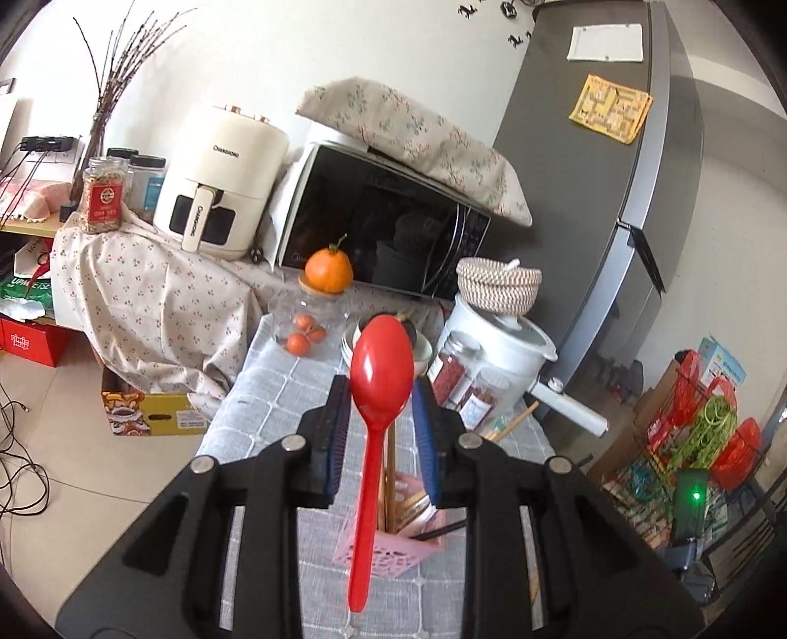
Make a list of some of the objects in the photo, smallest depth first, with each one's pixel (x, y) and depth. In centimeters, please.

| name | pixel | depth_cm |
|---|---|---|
| pink plastic basket | [393, 555] | 19.6 |
| glass spice jar | [489, 385] | 44.1 |
| yellow cardboard box | [130, 411] | 44.5 |
| glass spice jar | [148, 172] | 44.8 |
| white air fryer | [217, 185] | 46.2 |
| glass spice jar | [458, 350] | 46.8 |
| orange pumpkin | [329, 270] | 47.2 |
| white electric pot | [516, 346] | 47.4 |
| woven basket | [485, 284] | 52.4 |
| clear glass bowl | [305, 325] | 54.0 |
| black microwave oven | [406, 232] | 62.2 |

